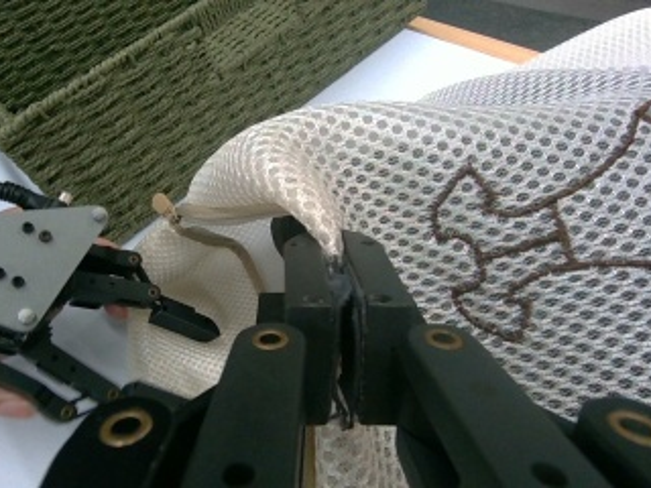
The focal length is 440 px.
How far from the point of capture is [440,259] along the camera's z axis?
0.164 m

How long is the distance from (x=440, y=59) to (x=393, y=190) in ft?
0.913

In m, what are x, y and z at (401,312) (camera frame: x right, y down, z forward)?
(0.013, 0.012, 0.078)

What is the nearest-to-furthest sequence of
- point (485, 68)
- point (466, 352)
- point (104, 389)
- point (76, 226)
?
point (466, 352), point (76, 226), point (104, 389), point (485, 68)

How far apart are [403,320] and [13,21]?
1.695ft

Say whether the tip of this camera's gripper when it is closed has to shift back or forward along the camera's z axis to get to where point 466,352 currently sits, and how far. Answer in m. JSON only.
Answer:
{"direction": "back", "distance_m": 0.043}

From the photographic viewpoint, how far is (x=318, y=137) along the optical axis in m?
0.151

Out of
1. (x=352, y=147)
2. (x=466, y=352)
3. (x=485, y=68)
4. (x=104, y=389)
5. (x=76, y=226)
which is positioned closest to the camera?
(x=466, y=352)

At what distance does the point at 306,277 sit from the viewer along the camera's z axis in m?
0.089

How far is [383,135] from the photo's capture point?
157 mm

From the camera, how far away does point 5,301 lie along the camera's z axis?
0.157 m

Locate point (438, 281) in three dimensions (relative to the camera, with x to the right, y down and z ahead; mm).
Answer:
(40, 14, 164)

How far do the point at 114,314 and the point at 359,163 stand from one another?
0.723 ft

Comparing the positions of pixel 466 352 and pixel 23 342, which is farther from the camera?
pixel 23 342

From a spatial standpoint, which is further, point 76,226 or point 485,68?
point 485,68

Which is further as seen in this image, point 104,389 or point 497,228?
point 104,389

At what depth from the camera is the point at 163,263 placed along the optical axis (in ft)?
0.817

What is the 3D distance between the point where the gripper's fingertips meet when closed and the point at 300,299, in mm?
33

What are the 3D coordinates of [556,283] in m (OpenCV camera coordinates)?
(0.079, 0.014, 0.158)

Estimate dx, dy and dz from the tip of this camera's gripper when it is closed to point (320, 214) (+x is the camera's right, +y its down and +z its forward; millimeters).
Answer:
(-2, -14, 2)

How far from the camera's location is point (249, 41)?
31.5cm

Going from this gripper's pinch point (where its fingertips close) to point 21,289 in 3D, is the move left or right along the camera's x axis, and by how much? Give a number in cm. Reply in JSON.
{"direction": "left", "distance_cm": 11.7}

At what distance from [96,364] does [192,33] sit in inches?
8.96

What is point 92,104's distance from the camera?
10.42 inches

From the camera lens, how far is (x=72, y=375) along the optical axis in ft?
0.703

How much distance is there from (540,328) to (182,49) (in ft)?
0.866

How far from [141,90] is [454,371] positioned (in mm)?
284
